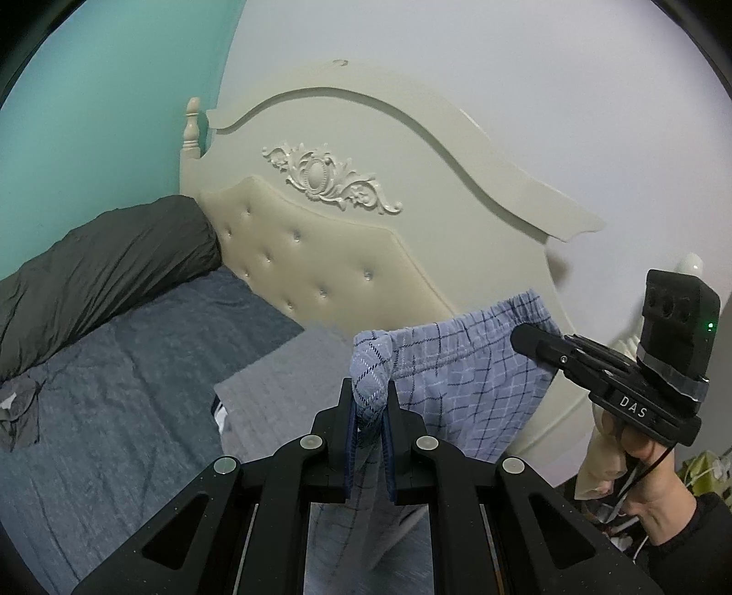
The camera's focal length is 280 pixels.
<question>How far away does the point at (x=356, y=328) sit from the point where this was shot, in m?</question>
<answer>Around 0.601 meters.</answer>
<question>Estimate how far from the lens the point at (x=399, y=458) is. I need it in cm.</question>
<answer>Around 7.3 centimeters.</answer>
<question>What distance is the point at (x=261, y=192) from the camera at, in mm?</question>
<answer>Around 603 millimeters.</answer>
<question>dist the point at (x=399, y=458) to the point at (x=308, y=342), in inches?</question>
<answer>Around 11.6 inches.</answer>
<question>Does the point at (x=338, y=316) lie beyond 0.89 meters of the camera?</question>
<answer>No.</answer>
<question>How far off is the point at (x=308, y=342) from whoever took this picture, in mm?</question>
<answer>Around 355 millimeters.</answer>
